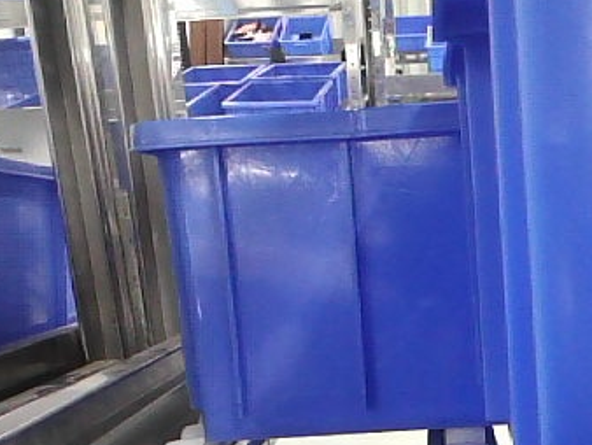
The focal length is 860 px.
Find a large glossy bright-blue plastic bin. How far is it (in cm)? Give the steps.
Location: (323, 226)
Endpoints: (299, 116), (320, 434)
Apparent size = √((320 − 299)² + (434 − 116)²) = 319 px
Actual size ≈ 18.0 cm
Depth = focal length × actual size / apparent size = 860 × 18.0 / 319 = 48.5 cm
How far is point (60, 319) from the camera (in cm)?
90.5
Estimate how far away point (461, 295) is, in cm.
49.3
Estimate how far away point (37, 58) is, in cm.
84.0
